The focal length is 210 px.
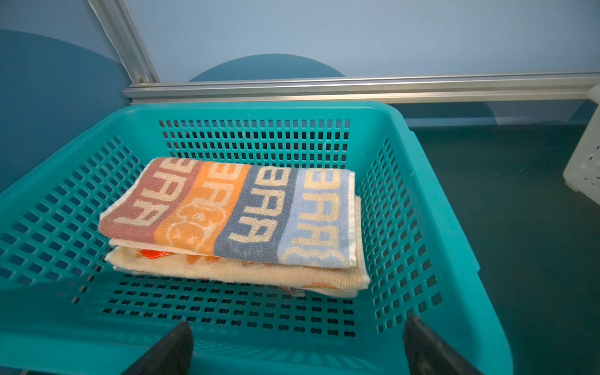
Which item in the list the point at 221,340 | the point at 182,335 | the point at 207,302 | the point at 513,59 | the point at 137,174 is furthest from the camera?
the point at 513,59

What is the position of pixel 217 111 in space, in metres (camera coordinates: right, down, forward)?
(-0.102, -0.098, 0.267)

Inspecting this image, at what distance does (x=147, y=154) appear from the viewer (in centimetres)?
30.1

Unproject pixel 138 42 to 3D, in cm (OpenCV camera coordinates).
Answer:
(-26.2, -23.3, 34.6)

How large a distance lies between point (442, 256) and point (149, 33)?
0.482 metres

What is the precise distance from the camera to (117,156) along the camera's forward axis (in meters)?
0.265

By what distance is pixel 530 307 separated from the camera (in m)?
0.195

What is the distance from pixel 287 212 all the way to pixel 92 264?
22.3 cm

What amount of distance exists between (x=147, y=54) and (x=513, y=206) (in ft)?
1.935

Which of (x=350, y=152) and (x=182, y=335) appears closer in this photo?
(x=182, y=335)

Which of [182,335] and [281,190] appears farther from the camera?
[281,190]

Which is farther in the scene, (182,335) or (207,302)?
(207,302)

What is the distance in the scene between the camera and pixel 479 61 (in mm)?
341

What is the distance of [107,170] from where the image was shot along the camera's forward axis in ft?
0.826

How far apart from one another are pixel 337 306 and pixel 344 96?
299 mm

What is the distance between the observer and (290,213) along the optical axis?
8.91 inches

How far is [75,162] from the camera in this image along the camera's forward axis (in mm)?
223

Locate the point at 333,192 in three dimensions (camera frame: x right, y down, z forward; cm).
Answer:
(4.1, -0.2, 23.8)

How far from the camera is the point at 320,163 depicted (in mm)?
293

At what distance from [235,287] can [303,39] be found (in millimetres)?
355

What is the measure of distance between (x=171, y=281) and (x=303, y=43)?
371 mm

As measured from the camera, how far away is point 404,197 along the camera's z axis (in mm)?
174

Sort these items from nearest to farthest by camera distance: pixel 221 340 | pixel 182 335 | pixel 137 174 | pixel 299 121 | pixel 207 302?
pixel 182 335 < pixel 221 340 < pixel 207 302 < pixel 299 121 < pixel 137 174
